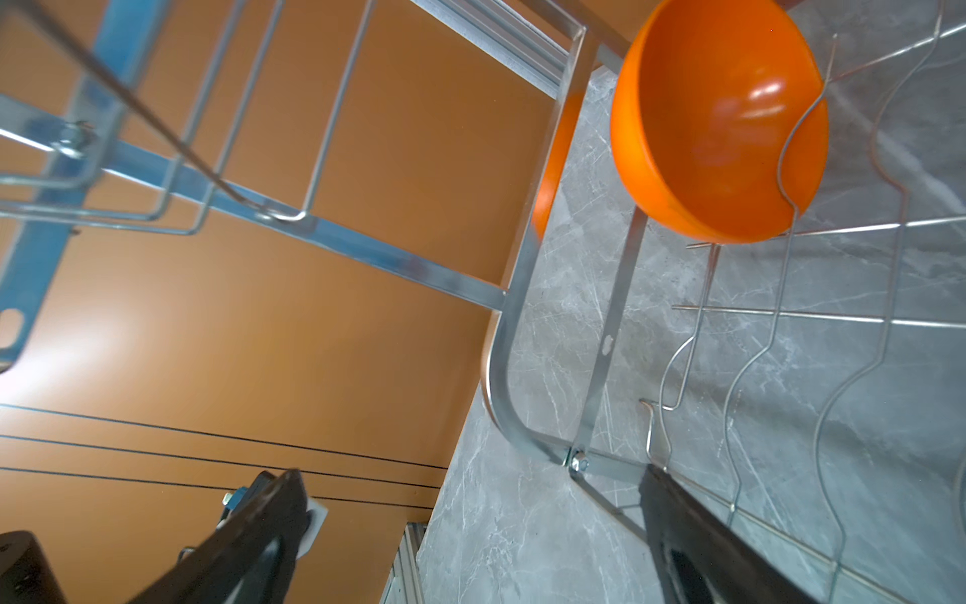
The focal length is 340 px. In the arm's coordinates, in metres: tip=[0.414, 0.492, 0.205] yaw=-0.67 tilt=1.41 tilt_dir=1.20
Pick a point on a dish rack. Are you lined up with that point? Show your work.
Dish rack: at (82, 145)
Spot straight below the gripper: (808, 545)
Error right in the image ~ -0.016 m
Error up in the image ~ 0.083 m
Image right, in the arm's axes = (cos(yaw), sin(yaw)) = (cos(-0.67), sin(-0.67)) = (0.784, -0.621)
Image up, in the arm's axes = (-sin(yaw), cos(yaw)) = (0.621, 0.784)
Move = error right * image right + error up * image up = -0.016 * (0.784, -0.621) + 0.083 * (0.621, 0.784) = (0.039, 0.075) m
Goal = tip + move = (0.414, 0.492) + (0.039, 0.075) = (0.453, 0.567) m
Distance to move = sqrt(0.039**2 + 0.075**2) = 0.085 m
Lined up (within 0.02 m)? 0.085 >= 0.02, so no
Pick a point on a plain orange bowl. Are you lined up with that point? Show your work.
Plain orange bowl: at (719, 82)
Spot straight below the gripper: (808, 545)
Error right in the image ~ 0.105 m (measured parallel to the ground, though from here the point appears left of the landing spot)
Error up in the image ~ 0.164 m
Image right, in the arm's axes = (cos(yaw), sin(yaw)) = (cos(-0.67), sin(-0.67)) = (0.784, -0.621)
Image up, in the arm's axes = (-sin(yaw), cos(yaw)) = (0.621, 0.784)
Move = error right * image right + error up * image up = 0.105 * (0.784, -0.621) + 0.164 * (0.621, 0.784) = (0.184, 0.063) m
Goal = tip + move = (0.414, 0.492) + (0.184, 0.063) = (0.598, 0.555) m
Distance to move = sqrt(0.184**2 + 0.063**2) = 0.194 m
Lined up (within 0.02 m)? 0.194 >= 0.02, so no
